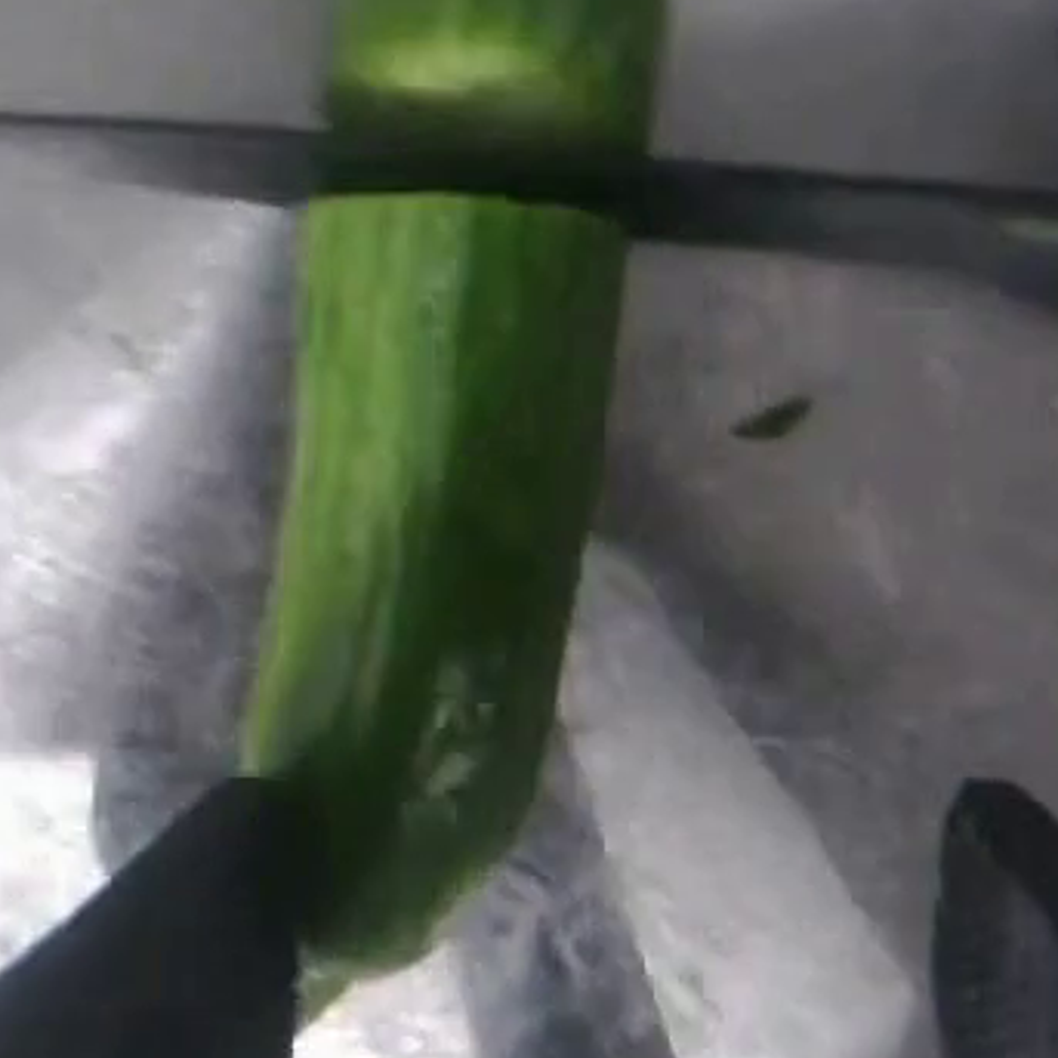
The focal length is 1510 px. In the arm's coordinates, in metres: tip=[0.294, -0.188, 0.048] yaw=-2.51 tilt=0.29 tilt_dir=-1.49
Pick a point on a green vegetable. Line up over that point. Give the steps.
Green vegetable: at (498, 29)
Spot straight below the gripper: (578, 798)
Offset right in the picture ≈ -0.009 m
Offset up in the picture ≈ 0.065 m
Picture right, in the arm's axes = (cos(yaw), sin(yaw)) = (cos(-2.51), sin(-2.51)) = (-0.807, -0.590)
Picture up, in the arm's axes = (-sin(yaw), cos(yaw)) = (0.590, -0.807)
Move = offset right * picture right + offset up * picture up = -0.009 * (-0.807, -0.590) + 0.065 * (0.590, -0.807) = (0.046, -0.047) m
New position = tip + move = (0.294, -0.188) + (0.046, -0.047) = (0.340, -0.235) m
Distance to move = sqrt(0.046^2 + (-0.047)^2) = 0.066 m
Already lined up (within 0.02 m)? 0.066 >= 0.02, so no
